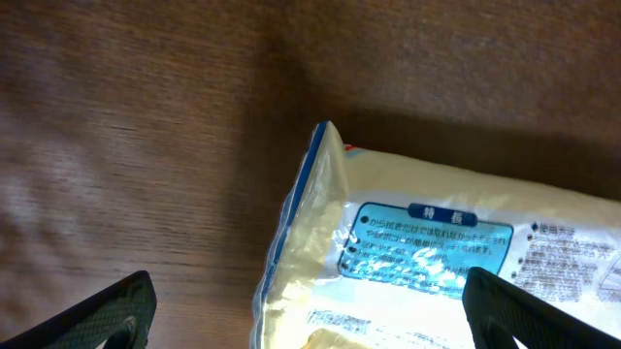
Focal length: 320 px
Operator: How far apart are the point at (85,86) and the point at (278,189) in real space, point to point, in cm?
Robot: 8.0
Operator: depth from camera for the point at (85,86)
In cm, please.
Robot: 11.1
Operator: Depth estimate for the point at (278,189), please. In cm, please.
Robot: 13.6
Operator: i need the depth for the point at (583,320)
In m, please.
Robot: 0.133
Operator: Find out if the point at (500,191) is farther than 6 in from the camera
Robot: no
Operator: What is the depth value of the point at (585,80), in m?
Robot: 0.121
